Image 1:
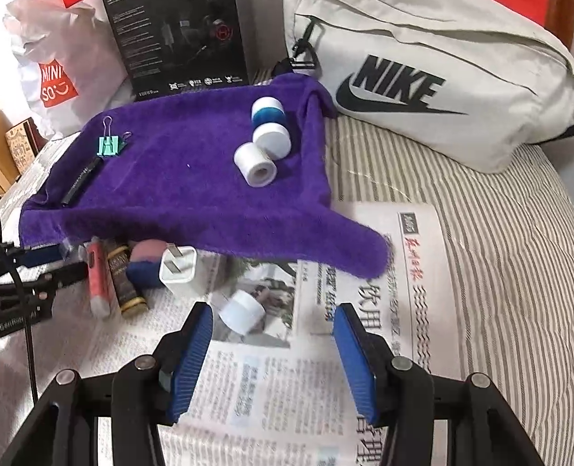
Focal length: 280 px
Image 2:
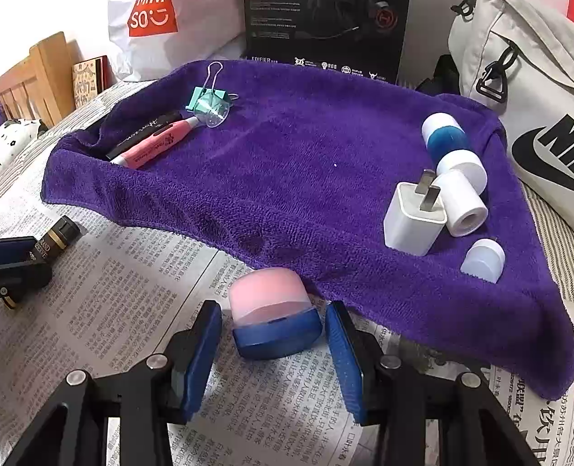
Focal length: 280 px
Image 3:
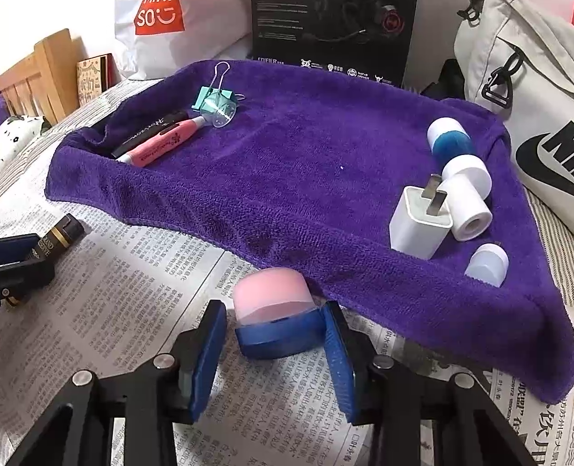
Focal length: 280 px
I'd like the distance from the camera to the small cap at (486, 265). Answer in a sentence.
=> By my estimate, the small cap at (486, 265) is 119 millimeters from the camera.
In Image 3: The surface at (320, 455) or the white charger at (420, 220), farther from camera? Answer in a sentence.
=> Looking at the surface at (320, 455) and the white charger at (420, 220), the one further back is the white charger at (420, 220).
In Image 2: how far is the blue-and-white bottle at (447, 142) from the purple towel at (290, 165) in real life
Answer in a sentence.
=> A straight line from the purple towel at (290, 165) to the blue-and-white bottle at (447, 142) would be 116 millimeters long.
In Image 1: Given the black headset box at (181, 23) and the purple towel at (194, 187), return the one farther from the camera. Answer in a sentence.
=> Between the black headset box at (181, 23) and the purple towel at (194, 187), the one lying at greater depth is the black headset box.
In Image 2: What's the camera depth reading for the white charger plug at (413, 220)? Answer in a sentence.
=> The camera depth at the white charger plug at (413, 220) is 124 millimeters.
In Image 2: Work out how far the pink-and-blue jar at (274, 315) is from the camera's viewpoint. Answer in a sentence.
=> The pink-and-blue jar at (274, 315) appears at a camera distance of 105 millimeters.
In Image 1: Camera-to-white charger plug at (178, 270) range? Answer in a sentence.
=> In camera coordinates, the white charger plug at (178, 270) has a depth of 178 millimeters.
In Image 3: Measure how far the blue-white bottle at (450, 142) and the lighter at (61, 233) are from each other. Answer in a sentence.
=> A string stretched from the blue-white bottle at (450, 142) to the lighter at (61, 233) would measure 280 millimeters.
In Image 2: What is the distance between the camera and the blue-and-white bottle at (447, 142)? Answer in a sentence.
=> Looking through the camera, the blue-and-white bottle at (447, 142) is about 169 millimeters away.
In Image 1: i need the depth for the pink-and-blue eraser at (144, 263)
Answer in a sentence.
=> By my estimate, the pink-and-blue eraser at (144, 263) is 188 millimeters from the camera.
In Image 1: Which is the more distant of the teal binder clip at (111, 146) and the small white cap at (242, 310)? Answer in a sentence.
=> Out of the teal binder clip at (111, 146) and the small white cap at (242, 310), the one further from the camera is the teal binder clip.
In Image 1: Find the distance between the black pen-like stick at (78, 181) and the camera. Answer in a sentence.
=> The camera sees the black pen-like stick at (78, 181) at a depth of 271 millimeters.
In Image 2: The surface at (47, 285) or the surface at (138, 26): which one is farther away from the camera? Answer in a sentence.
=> Of the surface at (47, 285) and the surface at (138, 26), the more distant from the viewpoint is the surface at (138, 26).
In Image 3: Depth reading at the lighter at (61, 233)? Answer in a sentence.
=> In camera coordinates, the lighter at (61, 233) has a depth of 141 millimeters.
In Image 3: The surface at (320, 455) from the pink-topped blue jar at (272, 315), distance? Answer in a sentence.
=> The actual distance between the surface at (320, 455) and the pink-topped blue jar at (272, 315) is close to 63 millimeters.
